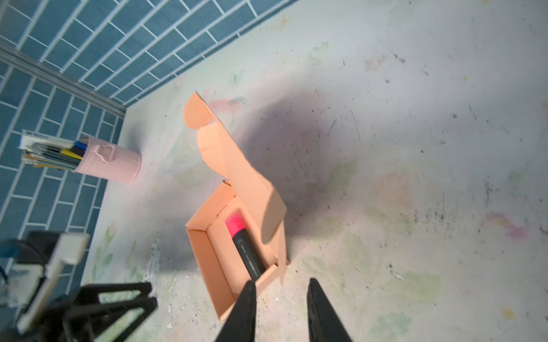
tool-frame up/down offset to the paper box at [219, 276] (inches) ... 7 down
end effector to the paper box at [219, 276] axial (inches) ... 6
